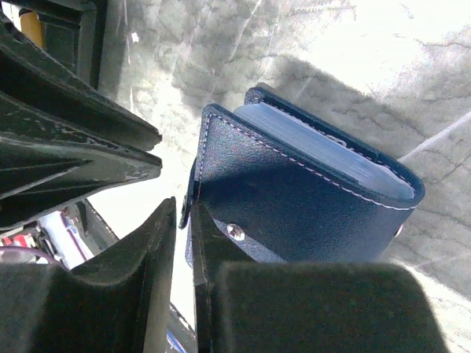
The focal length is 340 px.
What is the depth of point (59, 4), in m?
0.182
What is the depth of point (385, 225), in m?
0.101
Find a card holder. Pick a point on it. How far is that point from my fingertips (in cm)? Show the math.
Where the fingertips would meet: pixel (182, 205), depth ≈ 14.9 cm
Card holder: pixel (296, 213), depth ≈ 11.8 cm
Ahead = object depth - fingertip depth = 11.8 - 14.9 = -3.1 cm
Right of the fingertips ≈ 4.1 cm
Down from the fingertips ≈ -0.1 cm
Total distance = √(ahead² + right² + down²) = √((-3.1)² + 4.1² + (-0.1)²) = 5.1 cm
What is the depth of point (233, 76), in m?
0.151
